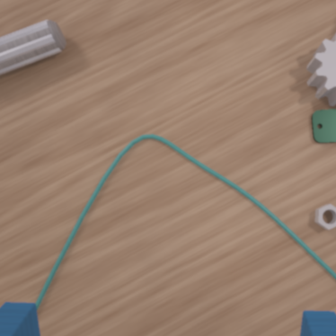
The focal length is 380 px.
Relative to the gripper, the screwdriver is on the left.
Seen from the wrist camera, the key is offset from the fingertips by 10 cm to the right.
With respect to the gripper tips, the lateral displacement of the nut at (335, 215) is 10 cm to the right.
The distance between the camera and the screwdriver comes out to 27 cm.
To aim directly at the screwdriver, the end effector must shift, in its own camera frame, up.
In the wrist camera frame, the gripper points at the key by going up.
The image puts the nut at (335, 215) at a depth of 28 cm.
